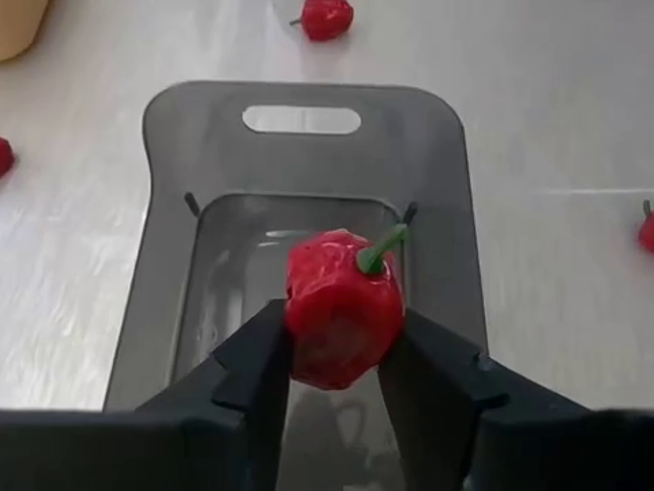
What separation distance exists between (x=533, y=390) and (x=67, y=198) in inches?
10.90

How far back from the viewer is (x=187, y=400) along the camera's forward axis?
0.194ft

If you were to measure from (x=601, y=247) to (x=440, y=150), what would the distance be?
0.407 ft

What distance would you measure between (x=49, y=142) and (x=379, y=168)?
21.6cm

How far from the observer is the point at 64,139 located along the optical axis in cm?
27.9

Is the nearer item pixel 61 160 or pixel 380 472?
pixel 380 472

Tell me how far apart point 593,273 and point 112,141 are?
0.299m

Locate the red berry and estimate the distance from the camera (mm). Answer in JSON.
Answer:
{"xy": [344, 307], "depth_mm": 87}

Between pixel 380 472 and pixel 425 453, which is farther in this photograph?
pixel 380 472

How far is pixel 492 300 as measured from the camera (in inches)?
9.57

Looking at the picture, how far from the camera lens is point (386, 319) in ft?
0.291

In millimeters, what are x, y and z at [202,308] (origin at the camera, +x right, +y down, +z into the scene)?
(-67, 34, 232)

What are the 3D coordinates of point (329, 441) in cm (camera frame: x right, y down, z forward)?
(0.1, 9.2, 20.8)

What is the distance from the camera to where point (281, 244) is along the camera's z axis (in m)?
0.250

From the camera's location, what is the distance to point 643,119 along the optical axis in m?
0.299

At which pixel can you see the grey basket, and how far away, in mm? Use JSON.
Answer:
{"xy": [308, 177], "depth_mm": 248}

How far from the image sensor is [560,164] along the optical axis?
0.925 feet

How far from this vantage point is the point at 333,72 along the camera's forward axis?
31.0 centimetres

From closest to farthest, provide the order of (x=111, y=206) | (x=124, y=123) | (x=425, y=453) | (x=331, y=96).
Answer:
(x=425, y=453) < (x=331, y=96) < (x=111, y=206) < (x=124, y=123)
